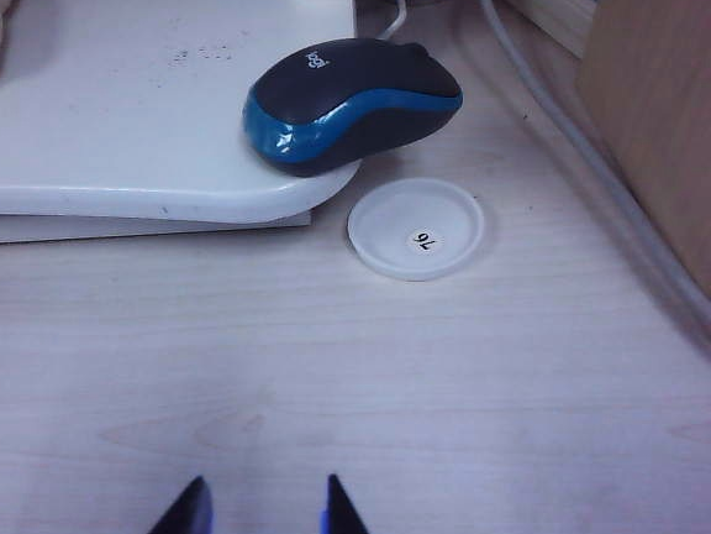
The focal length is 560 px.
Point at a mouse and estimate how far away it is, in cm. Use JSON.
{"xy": [342, 101], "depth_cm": 22.5}
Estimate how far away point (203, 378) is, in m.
0.236
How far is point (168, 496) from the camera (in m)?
0.205
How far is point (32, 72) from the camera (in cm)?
31.8
